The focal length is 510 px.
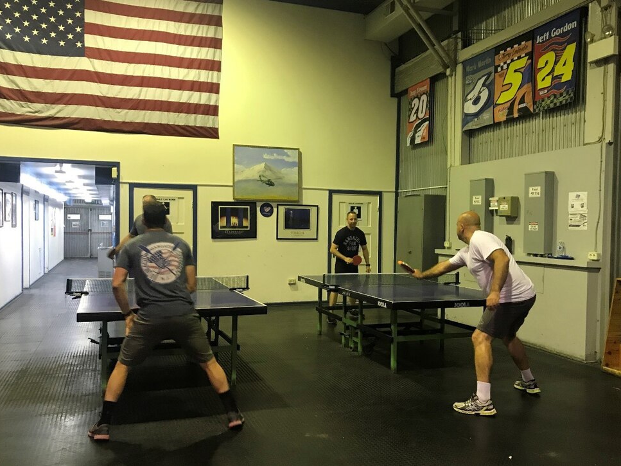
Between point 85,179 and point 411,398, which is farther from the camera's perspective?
point 85,179

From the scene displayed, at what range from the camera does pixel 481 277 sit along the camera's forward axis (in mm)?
4115

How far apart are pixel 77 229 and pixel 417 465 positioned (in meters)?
26.0

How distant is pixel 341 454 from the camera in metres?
3.31

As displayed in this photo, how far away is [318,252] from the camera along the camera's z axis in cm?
974

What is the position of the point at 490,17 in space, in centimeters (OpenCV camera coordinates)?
(271, -323, 752)

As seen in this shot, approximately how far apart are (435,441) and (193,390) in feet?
7.28

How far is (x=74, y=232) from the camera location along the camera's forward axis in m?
25.8

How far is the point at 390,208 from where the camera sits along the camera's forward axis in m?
10.2

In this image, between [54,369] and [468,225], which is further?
[54,369]

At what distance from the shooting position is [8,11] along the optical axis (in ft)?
26.0

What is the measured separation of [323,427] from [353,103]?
7.32 m

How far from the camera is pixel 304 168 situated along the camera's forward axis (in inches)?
378

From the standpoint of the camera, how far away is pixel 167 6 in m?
8.68

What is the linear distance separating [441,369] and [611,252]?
2.35 meters

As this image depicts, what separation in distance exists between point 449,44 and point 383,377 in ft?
19.1

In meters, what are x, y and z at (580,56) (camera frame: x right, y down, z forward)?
(3.23, -2.11, 5.97)

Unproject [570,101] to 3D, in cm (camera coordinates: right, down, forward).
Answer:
(315, -159, 605)

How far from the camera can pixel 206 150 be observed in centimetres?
902

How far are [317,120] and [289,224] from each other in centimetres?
206

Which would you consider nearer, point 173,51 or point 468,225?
point 468,225

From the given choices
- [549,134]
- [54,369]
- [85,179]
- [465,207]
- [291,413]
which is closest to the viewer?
[291,413]

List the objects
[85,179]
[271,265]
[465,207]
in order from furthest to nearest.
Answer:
[85,179], [271,265], [465,207]
